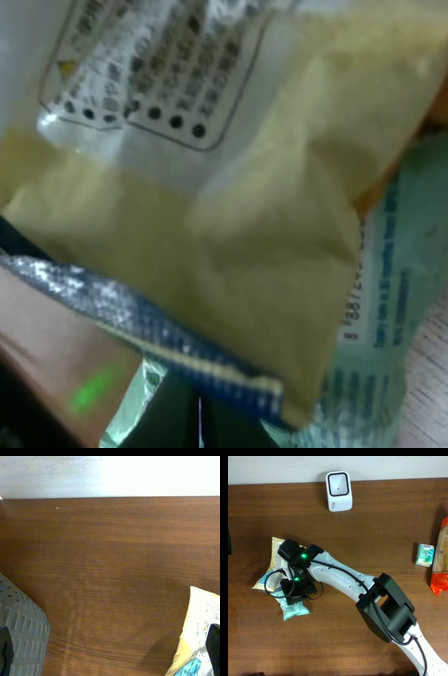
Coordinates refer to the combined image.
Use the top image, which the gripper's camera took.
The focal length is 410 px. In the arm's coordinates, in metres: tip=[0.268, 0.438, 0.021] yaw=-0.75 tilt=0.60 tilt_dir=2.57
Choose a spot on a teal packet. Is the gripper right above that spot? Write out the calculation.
Teal packet: at (429, 286)
Where the gripper would land: (258, 301)
Error right in the picture ~ 0.038 m
Error up in the picture ~ 0.025 m
Picture right, in the arm's axes = (cos(yaw), sin(yaw)) = (cos(-0.75), sin(-0.75)) = (0.732, -0.682)
Picture up, in the arm's axes = (-sin(yaw), cos(yaw)) = (0.682, 0.732)
Move = error right * picture right + error up * picture up = 0.038 * (0.732, -0.682) + 0.025 * (0.682, 0.732) = (0.045, -0.008) m
Target = tip + move = (0.268, 0.438) + (0.045, -0.008) = (0.313, 0.430) m
Length of the move = sqrt(0.045**2 + (-0.008)**2) = 0.046 m
Lined up (within 0.02 m)? 0.046 >= 0.02, so no
